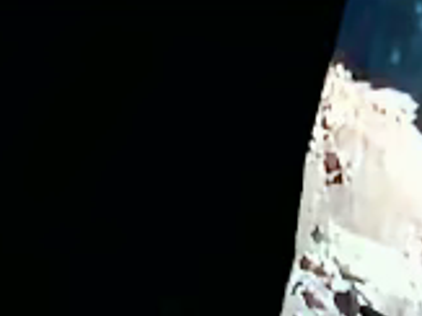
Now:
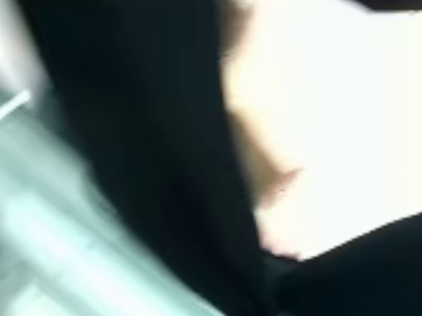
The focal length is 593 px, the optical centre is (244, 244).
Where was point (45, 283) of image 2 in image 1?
out of view
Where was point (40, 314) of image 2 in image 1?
out of view
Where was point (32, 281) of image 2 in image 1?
out of view
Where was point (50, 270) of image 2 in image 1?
out of view
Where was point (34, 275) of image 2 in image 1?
out of view
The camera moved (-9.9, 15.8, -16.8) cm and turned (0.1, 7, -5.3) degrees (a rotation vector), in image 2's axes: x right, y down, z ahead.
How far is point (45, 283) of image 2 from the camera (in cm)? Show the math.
In image 1: out of view, so can't triangulate
Depth ~ 58.6 cm
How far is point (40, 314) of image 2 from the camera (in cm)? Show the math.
In image 1: out of view, so can't triangulate
Depth ~ 59.8 cm
